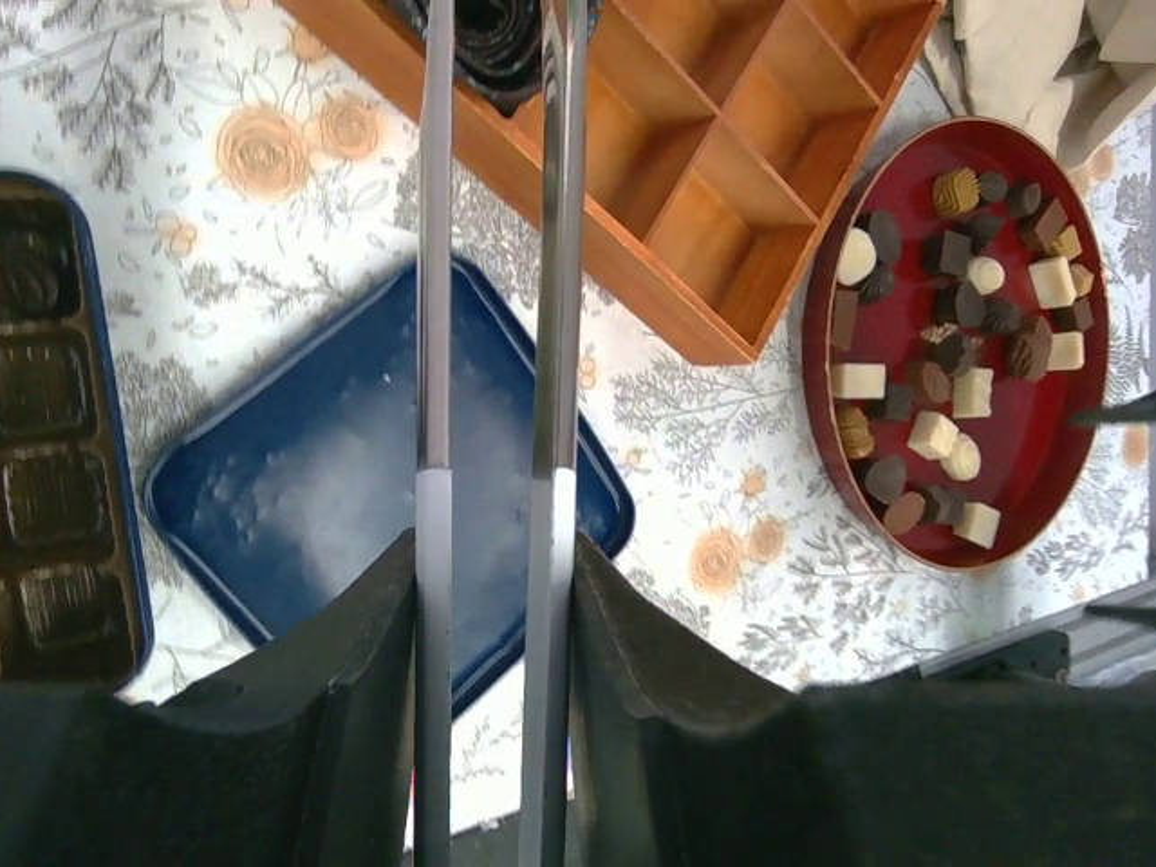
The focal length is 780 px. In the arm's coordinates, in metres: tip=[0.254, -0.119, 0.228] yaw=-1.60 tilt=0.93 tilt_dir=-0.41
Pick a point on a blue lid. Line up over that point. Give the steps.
Blue lid: pixel (277, 495)
Going straight down, the gripper lands at: (282, 471)
Error right in the picture ≈ -0.003 m
Error up in the picture ≈ -0.011 m
Picture right, in the arm's axes = (cos(yaw), sin(yaw)) = (cos(-1.60), sin(-1.60)) = (-0.029, -1.000)
Picture up, in the arm's axes = (-sin(yaw), cos(yaw)) = (1.000, -0.029)
Move = error right × picture right + error up × picture up = -0.003 × (-0.029, -1.000) + (-0.011) × (1.000, -0.029) = (-0.011, 0.003) m
Goal = tip + move = (0.254, -0.119) + (-0.011, 0.003) = (0.243, -0.116) m
Distance to move = √((-0.011)² + 0.003²) = 0.011 m
Lined up before moving (within 0.02 m)? 0.011 < 0.02, so yes
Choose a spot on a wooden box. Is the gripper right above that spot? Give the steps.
Wooden box: pixel (719, 112)
Going straight down, the gripper lands at: (282, 471)
Error right in the picture ≈ 0.199 m
Error up in the picture ≈ 0.175 m
Picture right, in the arm's axes = (cos(yaw), sin(yaw)) = (cos(-1.60), sin(-1.60)) = (-0.029, -1.000)
Picture up, in the arm's axes = (-sin(yaw), cos(yaw)) = (1.000, -0.029)
Move = error right × picture right + error up × picture up = 0.199 × (-0.029, -1.000) + 0.175 × (1.000, -0.029) = (0.169, -0.204) m
Goal = tip + move = (0.254, -0.119) + (0.169, -0.204) = (0.423, -0.323) m
Distance to move = √(0.169² + (-0.204)²) = 0.265 m
Lined up (within 0.02 m)? 0.265 ≥ 0.02, so no
